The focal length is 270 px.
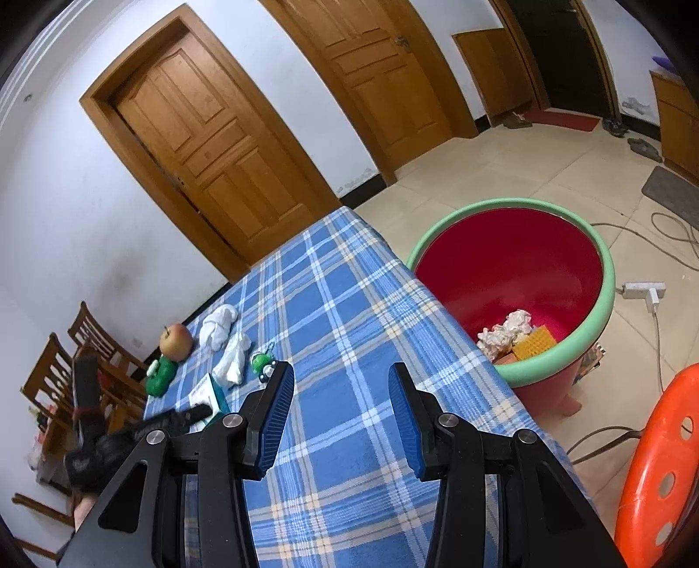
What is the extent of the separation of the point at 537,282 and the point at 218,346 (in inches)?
19.88

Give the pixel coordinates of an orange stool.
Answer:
(655, 472)

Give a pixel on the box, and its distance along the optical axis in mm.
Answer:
(204, 394), 295 mm

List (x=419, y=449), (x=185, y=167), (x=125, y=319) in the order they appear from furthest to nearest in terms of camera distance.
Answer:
(x=125, y=319), (x=185, y=167), (x=419, y=449)

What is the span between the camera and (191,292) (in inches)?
71.82

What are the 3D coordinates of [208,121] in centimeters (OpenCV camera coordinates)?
(-94.5, -123.9, 141.2)

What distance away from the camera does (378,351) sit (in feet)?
0.762

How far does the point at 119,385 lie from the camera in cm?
123.1

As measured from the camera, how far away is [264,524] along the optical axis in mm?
160

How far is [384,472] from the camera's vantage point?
0.511 feet

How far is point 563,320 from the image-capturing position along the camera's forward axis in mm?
322

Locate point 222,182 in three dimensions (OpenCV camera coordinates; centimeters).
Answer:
(-89.7, -85.9, 171.6)

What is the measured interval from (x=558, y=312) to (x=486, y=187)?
1.182 metres

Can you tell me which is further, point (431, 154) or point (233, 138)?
point (431, 154)

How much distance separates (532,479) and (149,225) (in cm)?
204.2

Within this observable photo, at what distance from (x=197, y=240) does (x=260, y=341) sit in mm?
1644

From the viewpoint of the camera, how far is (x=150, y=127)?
50.70 inches

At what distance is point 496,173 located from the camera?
126.9 cm

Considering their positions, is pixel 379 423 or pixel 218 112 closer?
pixel 379 423
